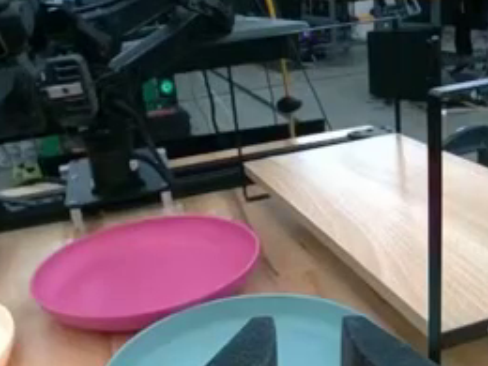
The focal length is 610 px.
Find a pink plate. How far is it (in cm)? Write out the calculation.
Position in the image: (158, 265)
Edge pixels: (46, 308), (251, 231)
Span in pixels = sqrt((251 - 46)^2 + (308 - 231)^2) = 219 px
Actual span: about 19.1 cm
Distance from the camera = focal length * actual span / span in pixels = 610 * 19.1 / 219 = 53.2 cm
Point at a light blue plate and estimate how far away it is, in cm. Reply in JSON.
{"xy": [154, 365], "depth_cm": 42.5}
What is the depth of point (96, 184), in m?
0.73
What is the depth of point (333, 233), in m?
0.48
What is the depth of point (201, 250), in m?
0.59
